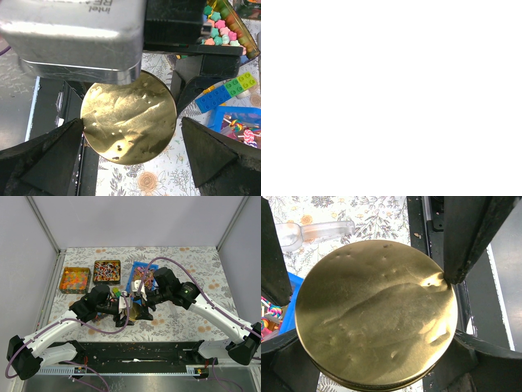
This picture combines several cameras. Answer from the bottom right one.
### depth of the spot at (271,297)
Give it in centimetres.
7.7 cm.

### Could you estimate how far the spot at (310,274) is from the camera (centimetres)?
9.4 cm.

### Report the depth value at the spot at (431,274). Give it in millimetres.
97 mm.

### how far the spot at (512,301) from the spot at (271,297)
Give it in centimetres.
39.9 cm.

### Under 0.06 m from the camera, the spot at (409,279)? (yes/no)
No.

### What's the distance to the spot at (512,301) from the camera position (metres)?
0.352 m.

